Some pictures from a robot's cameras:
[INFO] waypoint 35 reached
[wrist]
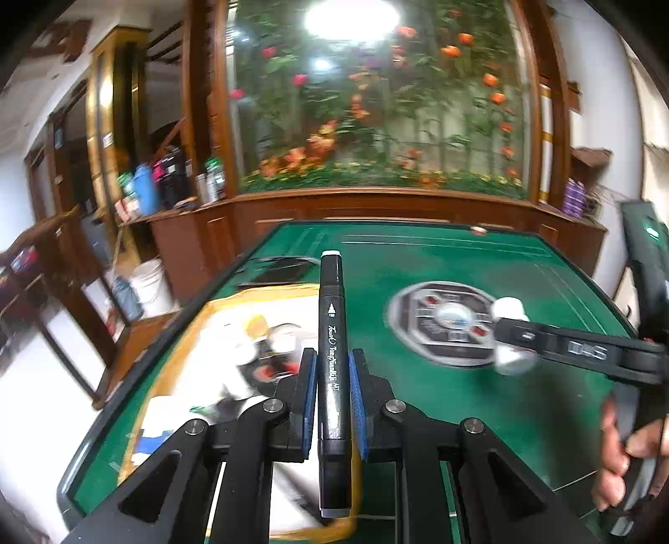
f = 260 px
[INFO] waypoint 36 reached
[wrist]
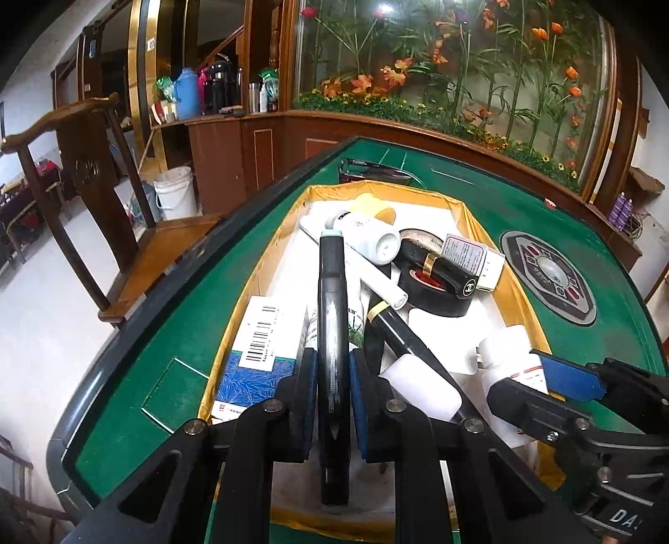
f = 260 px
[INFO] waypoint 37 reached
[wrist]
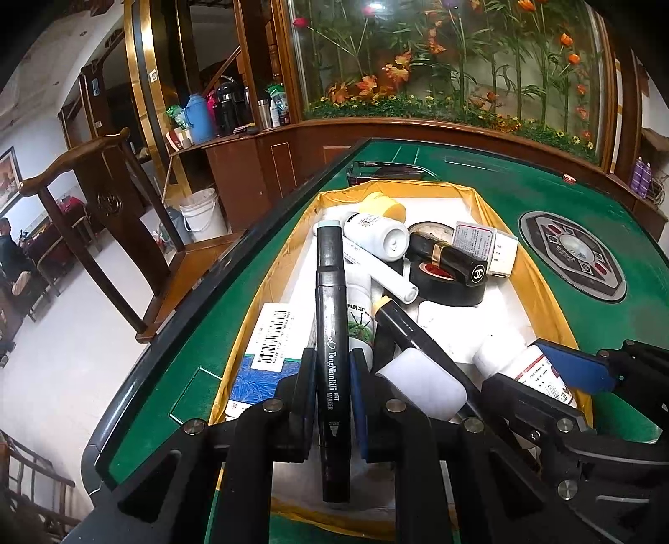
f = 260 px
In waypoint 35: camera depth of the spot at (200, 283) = 1512mm
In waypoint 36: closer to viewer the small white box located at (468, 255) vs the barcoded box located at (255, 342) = the barcoded box
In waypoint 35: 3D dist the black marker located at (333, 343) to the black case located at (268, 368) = 134mm
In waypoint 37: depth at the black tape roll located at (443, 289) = 152mm
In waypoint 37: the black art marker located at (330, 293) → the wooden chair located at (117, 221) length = 679mm
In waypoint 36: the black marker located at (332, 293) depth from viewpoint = 121mm
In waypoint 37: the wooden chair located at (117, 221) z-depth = 475mm
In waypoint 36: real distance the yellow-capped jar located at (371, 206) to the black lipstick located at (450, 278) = 110mm
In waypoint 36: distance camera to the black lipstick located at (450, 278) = 156mm
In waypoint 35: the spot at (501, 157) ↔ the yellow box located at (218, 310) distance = 1533mm
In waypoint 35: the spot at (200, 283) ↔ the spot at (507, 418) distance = 1683mm
